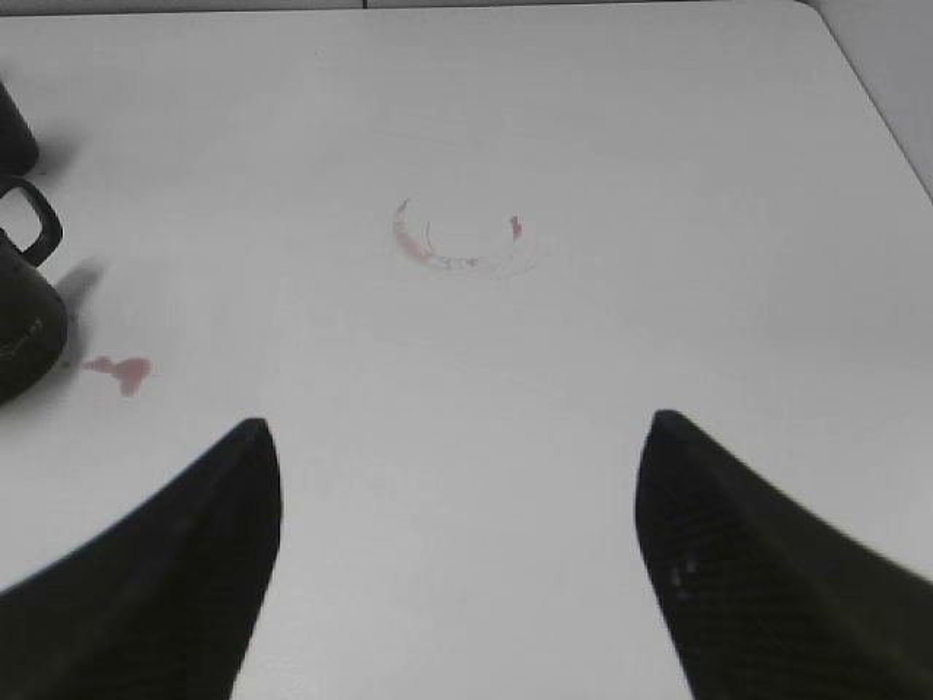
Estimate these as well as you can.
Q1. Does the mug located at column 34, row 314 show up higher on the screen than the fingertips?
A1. Yes.

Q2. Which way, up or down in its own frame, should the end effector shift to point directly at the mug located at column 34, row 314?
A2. You'd move down.

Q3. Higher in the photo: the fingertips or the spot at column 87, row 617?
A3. The fingertips are higher in the photo.

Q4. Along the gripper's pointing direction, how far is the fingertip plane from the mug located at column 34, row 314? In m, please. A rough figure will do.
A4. 0.25 m more.

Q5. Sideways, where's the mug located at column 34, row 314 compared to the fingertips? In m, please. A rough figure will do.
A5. It's 0.22 m left.

